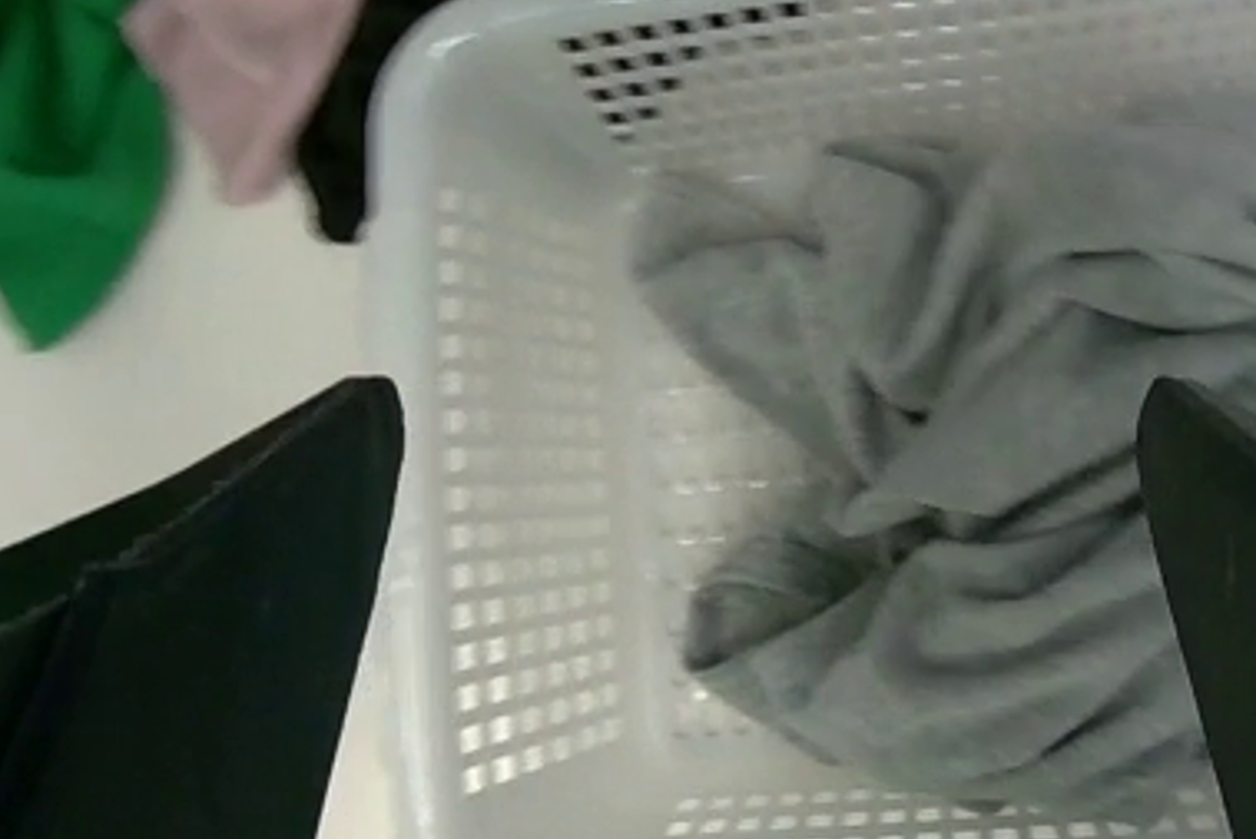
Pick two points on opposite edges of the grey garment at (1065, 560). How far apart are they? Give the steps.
Actual size ≈ 17.8 cm
Edge pixels: (1013, 149), (1098, 816)
Size in the image = √((1098 − 1013)² + (816 − 149)²) = 672 px
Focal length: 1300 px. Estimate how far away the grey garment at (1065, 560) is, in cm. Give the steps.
Distance = focal length × actual size / size in the image = 1300 × 17.8 / 672 = 34.4 cm
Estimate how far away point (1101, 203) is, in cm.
34.0
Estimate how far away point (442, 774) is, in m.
0.32
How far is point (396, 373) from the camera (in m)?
0.34
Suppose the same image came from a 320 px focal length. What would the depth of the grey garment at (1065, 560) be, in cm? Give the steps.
Distance = focal length × actual size / size in the image = 320 × 17.8 / 672 = 8.5 cm
